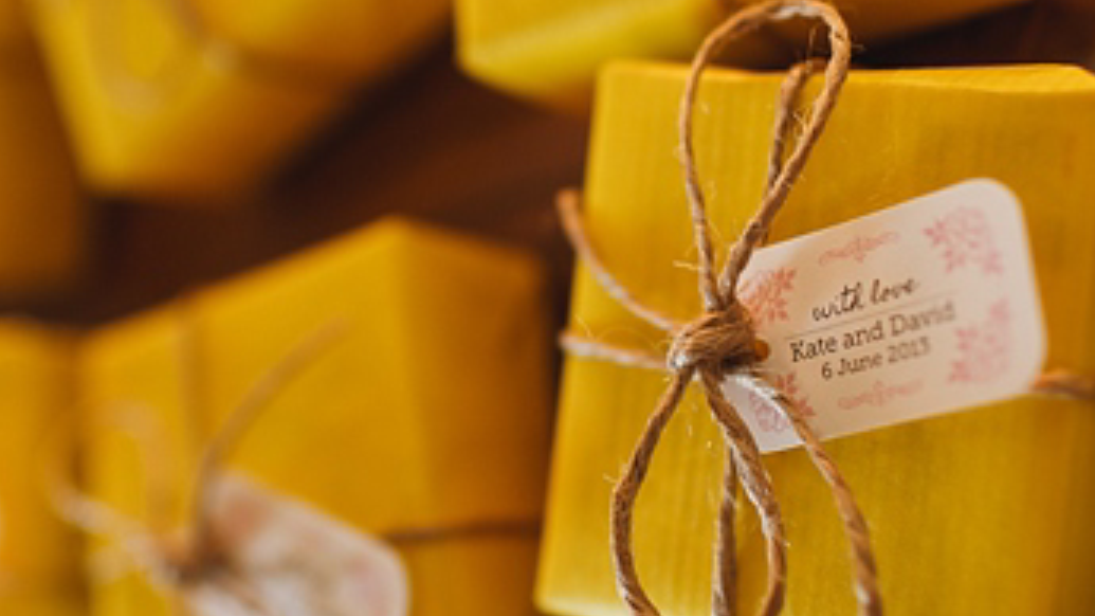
**Which is closer: the yellow wrapped favor box at <931, 490>, the surface at <490, 382>?**
the yellow wrapped favor box at <931, 490>

**From this vantage point, how far off is the paper gift tag at <893, 315>?**
0.219 m

**What's the camera depth reading for the twine bow at <737, 360>?**
0.225 m

**What is the distance between the camera and the surface at <220, 42>?**
0.332 m

**Tell me which of the surface at <239, 512> and the surface at <1093, 268> is more distant from the lens.**
the surface at <239, 512>

